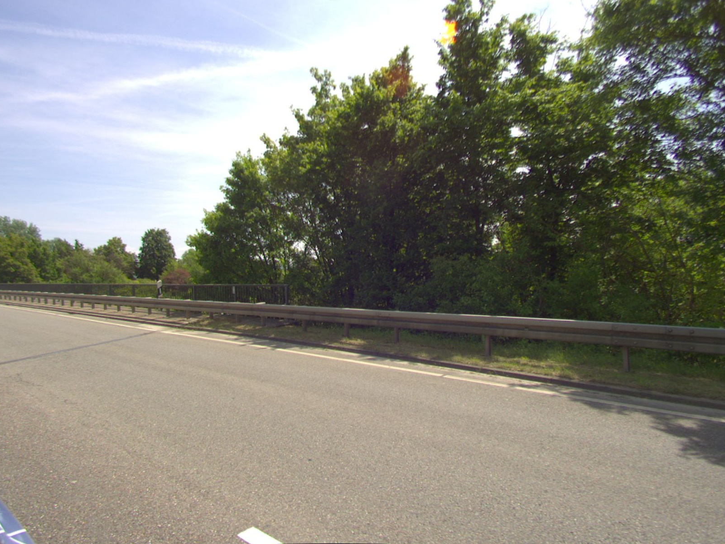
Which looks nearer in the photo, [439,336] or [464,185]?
[439,336]

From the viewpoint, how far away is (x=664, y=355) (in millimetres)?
6017

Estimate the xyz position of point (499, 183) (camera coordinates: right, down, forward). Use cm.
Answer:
(324, -205, 1097)

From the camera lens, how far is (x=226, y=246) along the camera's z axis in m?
18.4

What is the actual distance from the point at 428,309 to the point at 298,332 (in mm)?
3586

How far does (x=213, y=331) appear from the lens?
1261 cm

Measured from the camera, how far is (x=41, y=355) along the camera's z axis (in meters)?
9.47

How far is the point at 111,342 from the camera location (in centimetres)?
1182

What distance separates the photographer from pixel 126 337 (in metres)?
12.7

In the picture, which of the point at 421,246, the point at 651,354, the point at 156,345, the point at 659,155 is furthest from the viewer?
the point at 421,246

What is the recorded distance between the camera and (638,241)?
11088 mm

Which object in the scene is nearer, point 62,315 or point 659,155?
point 659,155

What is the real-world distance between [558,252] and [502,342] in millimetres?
5446

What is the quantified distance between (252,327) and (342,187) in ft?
20.1

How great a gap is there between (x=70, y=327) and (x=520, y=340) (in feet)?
52.3

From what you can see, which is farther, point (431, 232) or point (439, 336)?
point (431, 232)

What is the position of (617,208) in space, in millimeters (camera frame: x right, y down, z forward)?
(5031, -1214, 9234)

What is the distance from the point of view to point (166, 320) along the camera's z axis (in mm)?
16863

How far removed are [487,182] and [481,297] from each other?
127 inches

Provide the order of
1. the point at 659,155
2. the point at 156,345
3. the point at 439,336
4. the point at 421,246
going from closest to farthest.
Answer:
1. the point at 439,336
2. the point at 659,155
3. the point at 156,345
4. the point at 421,246

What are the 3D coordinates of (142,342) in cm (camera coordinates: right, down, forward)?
(-585, 181, 1171)

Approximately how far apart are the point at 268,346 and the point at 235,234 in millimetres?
8374

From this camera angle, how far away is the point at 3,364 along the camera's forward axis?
8408mm
